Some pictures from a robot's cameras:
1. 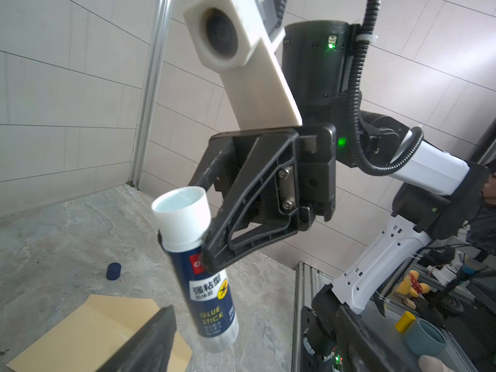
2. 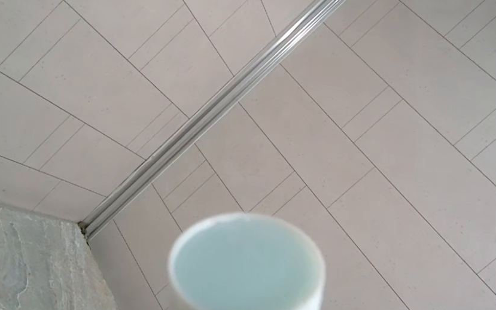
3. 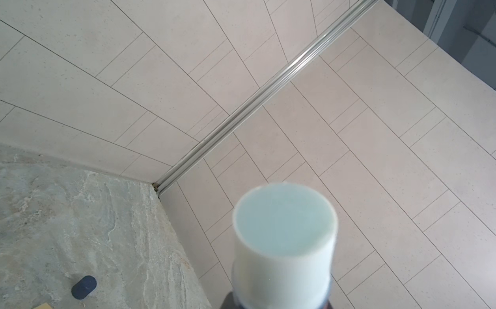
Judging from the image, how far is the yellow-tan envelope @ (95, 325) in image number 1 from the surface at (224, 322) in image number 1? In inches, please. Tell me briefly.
I get 15.4 in.
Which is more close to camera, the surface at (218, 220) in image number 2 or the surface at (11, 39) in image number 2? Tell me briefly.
The surface at (218, 220) in image number 2 is nearer.
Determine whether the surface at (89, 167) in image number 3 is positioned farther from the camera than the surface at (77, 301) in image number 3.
Yes.
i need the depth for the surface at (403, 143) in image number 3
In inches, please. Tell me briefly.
Approximately 27.6 in.
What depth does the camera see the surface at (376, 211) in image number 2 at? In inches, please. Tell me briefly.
Somewhere near 29.5 in.
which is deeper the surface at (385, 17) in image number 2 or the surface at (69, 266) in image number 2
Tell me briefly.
The surface at (385, 17) in image number 2 is further.
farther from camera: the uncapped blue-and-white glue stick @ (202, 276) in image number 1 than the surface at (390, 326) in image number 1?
No.
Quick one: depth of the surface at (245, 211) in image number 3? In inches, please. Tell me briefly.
2.5 in or so.
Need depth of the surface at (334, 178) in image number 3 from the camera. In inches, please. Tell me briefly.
The surface at (334, 178) in image number 3 sits about 29.4 in away.
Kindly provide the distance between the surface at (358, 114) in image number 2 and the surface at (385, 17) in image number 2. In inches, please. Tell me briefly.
Straight line: 7.9 in.
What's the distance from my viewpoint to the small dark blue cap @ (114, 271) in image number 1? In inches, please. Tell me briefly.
Somewhere near 17.4 in.
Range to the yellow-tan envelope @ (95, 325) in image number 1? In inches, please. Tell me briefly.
Looks like 14.2 in.
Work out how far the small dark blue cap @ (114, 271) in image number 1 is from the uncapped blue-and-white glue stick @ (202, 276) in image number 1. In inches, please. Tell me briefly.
They're about 17.8 in apart.
